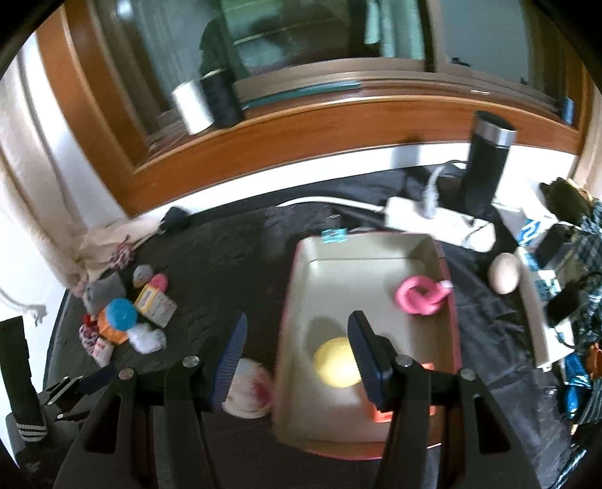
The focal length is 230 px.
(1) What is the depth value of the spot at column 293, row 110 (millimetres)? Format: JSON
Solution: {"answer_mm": 336}
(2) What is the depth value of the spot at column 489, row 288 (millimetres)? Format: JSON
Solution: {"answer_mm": 236}
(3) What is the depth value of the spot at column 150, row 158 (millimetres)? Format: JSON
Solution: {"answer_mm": 381}
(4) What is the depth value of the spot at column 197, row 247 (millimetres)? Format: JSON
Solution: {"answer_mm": 411}
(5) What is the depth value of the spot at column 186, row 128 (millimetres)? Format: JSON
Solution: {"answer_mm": 401}
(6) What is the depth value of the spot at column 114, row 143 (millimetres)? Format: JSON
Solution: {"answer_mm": 315}
